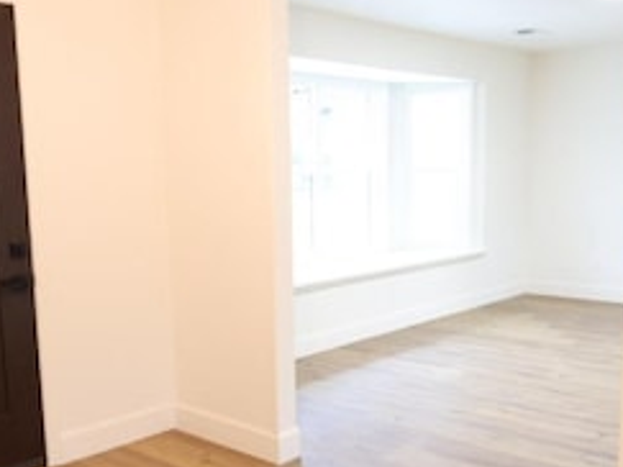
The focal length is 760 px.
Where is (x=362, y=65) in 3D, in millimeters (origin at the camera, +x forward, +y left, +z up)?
(6146, -384, 1288)

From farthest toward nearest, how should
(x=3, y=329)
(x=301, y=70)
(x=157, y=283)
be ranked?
(x=301, y=70)
(x=157, y=283)
(x=3, y=329)

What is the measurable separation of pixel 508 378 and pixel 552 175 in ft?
12.2

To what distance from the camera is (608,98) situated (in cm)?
780

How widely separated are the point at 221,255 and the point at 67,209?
77cm

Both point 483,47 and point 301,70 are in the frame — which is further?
point 483,47

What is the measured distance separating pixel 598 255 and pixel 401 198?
216cm

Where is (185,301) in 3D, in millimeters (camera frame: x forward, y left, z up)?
(4011, 674, -370)

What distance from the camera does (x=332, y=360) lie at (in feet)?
18.8

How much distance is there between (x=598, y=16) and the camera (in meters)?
6.23

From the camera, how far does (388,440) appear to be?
397cm

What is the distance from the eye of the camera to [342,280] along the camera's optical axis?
20.0ft

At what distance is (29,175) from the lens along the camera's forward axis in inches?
136

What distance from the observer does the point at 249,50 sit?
356 centimetres

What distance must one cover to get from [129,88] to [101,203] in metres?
0.60

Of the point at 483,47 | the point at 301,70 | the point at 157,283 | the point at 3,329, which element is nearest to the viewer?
the point at 3,329

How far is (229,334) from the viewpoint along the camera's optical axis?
3.80 metres

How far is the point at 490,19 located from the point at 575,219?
9.12ft

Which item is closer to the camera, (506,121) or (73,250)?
(73,250)

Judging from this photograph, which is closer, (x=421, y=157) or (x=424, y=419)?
(x=424, y=419)

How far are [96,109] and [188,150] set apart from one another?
49 centimetres

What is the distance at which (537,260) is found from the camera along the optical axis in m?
8.45

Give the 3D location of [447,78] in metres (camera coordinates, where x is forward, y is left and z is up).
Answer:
(7.15, -1.21, 1.37)
